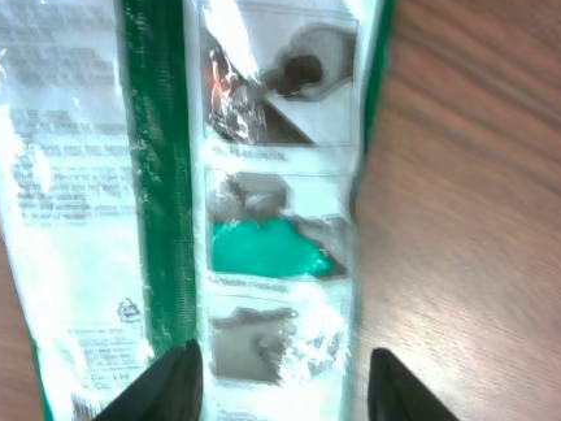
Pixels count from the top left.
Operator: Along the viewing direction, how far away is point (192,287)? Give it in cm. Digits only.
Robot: 15.6
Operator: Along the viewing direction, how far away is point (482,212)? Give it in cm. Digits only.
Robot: 16.2
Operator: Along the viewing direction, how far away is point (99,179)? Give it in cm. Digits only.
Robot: 14.2
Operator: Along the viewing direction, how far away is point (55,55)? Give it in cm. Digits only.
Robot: 12.8
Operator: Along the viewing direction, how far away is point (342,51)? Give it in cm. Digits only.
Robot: 13.2
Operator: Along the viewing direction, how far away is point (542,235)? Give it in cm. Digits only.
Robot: 16.6
